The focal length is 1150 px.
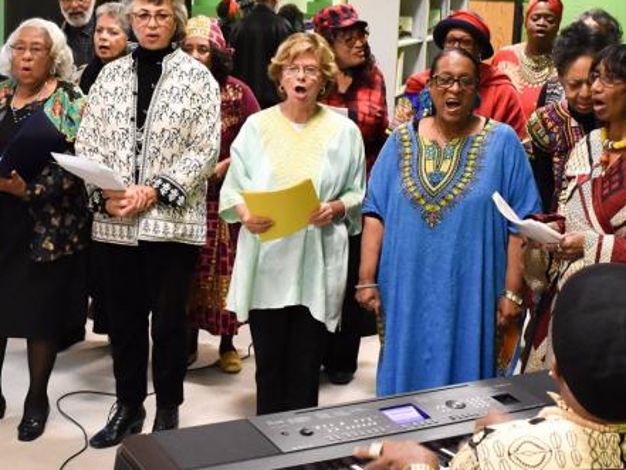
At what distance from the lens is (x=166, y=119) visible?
375cm

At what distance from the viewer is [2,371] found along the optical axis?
459 centimetres

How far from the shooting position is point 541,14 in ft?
15.7

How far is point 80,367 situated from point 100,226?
1323 millimetres

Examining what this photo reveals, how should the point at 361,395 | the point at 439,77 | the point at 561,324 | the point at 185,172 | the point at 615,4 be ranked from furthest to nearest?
the point at 615,4, the point at 361,395, the point at 185,172, the point at 439,77, the point at 561,324

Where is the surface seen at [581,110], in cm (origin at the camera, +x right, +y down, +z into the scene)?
(88, -42, 389)

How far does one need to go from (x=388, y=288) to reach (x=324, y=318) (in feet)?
1.04

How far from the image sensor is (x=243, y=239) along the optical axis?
357 centimetres

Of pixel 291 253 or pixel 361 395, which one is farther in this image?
pixel 361 395

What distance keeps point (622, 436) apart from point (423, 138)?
169 cm

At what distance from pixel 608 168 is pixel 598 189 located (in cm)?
6

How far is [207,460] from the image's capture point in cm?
217

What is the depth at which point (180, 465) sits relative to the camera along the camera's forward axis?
7.06ft

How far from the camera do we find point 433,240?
323cm

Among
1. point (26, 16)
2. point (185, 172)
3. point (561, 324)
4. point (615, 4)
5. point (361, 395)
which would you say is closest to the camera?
point (561, 324)

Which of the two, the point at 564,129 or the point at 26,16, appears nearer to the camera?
the point at 564,129

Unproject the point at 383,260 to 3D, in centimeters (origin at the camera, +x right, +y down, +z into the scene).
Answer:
(20, 7, 332)

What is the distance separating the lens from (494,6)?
30.6 ft

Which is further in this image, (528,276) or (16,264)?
(16,264)

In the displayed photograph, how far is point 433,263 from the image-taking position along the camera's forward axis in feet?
10.6

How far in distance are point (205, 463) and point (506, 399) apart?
723 millimetres

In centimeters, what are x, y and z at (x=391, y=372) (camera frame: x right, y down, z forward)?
(22, 39, 331)

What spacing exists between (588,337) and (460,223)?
1.59 m
